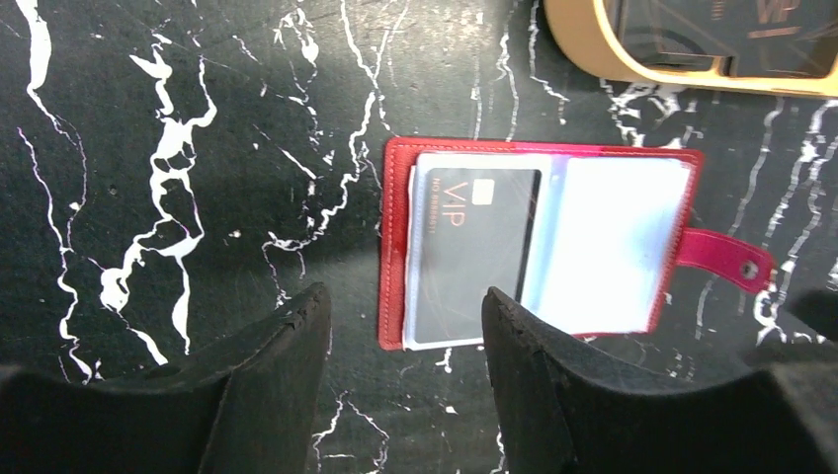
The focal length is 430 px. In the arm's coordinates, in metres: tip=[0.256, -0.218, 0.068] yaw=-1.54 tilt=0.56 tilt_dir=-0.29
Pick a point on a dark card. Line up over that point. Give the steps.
Dark card: pixel (478, 199)
Where the gripper would land: (383, 242)
Gap right in the image ~ 0.042 m
Gap up in the image ~ 0.021 m
Image right, in the arm's axes = (cos(yaw), sin(yaw)) = (cos(-1.54), sin(-1.54)) = (0.031, -1.000)
Image up, in the arm's axes = (-sin(yaw), cos(yaw)) = (1.000, 0.031)
Move = gap right * image right + gap up * image up = 0.042 * (0.031, -1.000) + 0.021 * (1.000, 0.031) = (0.022, -0.041) m
Target = tip + move = (0.256, -0.218) + (0.022, -0.041) = (0.278, -0.259) m
Length of the move = sqrt(0.022**2 + (-0.041)**2) = 0.047 m
Lined up before the move (within 0.02 m)? 0.047 >= 0.02, so no
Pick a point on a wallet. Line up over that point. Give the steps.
Wallet: pixel (548, 221)
Where the gripper would land: (383, 242)
Gap right in the image ~ 0.076 m
Gap up in the image ~ 0.009 m
Image right, in the arm's axes = (cos(yaw), sin(yaw)) = (cos(-1.54), sin(-1.54)) = (0.031, -1.000)
Image up, in the arm's axes = (-sin(yaw), cos(yaw)) = (1.000, 0.031)
Move = gap right * image right + gap up * image up = 0.076 * (0.031, -1.000) + 0.009 * (1.000, 0.031) = (0.011, -0.076) m
Target = tip + move = (0.256, -0.218) + (0.011, -0.076) = (0.267, -0.294) m
Length of the move = sqrt(0.011**2 + (-0.076)**2) = 0.077 m
Lined up before the move (within 0.02 m)? 0.077 >= 0.02, so no
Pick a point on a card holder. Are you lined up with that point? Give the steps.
Card holder: pixel (703, 249)
Where the gripper would land: (383, 242)
Gap right in the image ~ 0.167 m
Gap up in the image ~ -0.010 m
Image right, in the arm's axes = (cos(yaw), sin(yaw)) = (cos(-1.54), sin(-1.54)) = (0.031, -1.000)
Image up, in the arm's axes = (-sin(yaw), cos(yaw)) = (1.000, 0.031)
Move = gap right * image right + gap up * image up = 0.167 * (0.031, -1.000) + (-0.010) * (1.000, 0.031) = (-0.005, -0.167) m
Target = tip + move = (0.256, -0.218) + (-0.005, -0.167) = (0.251, -0.385) m
Length of the move = sqrt((-0.005)**2 + (-0.167)**2) = 0.167 m
Lined up (within 0.02 m)? 0.167 >= 0.02, so no
